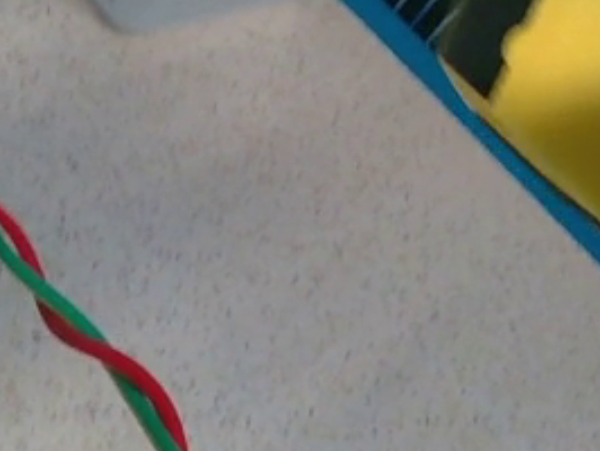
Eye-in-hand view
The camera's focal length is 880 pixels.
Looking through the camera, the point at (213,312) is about 407 millimetres away.
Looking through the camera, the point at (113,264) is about 391 millimetres away.
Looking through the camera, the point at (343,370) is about 429 millimetres away.
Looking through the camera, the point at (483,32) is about 178 millimetres away.
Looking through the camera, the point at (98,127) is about 439 millimetres away.
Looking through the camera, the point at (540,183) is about 654 millimetres away.
